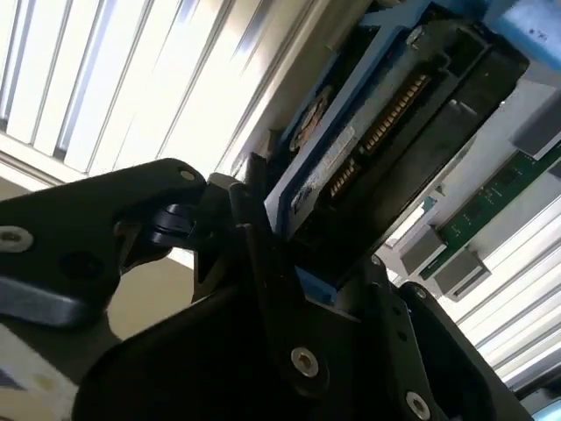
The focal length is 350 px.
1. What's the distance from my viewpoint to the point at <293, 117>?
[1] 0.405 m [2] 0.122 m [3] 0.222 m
[3] 0.222 m
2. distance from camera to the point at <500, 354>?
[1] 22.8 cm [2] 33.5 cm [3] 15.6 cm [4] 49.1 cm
[2] 33.5 cm
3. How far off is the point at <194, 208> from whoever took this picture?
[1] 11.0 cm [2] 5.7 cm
[1] 11.0 cm
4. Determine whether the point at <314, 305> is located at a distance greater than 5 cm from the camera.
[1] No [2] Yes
[2] Yes
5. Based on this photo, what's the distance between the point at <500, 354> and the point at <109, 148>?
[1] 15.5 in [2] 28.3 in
[1] 15.5 in
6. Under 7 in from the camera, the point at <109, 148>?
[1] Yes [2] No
[2] No
